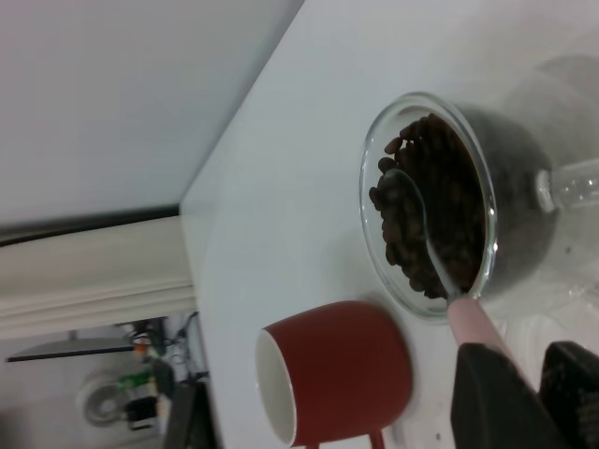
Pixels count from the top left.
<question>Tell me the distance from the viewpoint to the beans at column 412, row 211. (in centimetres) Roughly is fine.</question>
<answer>21 cm</answer>
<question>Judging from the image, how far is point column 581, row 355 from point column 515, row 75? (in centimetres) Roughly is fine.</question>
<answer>19 cm</answer>
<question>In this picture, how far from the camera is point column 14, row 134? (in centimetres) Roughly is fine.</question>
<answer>61 cm</answer>
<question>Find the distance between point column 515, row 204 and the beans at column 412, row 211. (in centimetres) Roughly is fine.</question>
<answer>4 cm</answer>
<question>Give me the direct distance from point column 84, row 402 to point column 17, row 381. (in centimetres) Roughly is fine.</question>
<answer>33 cm</answer>
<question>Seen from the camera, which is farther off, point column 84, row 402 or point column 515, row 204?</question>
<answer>Point column 84, row 402</answer>
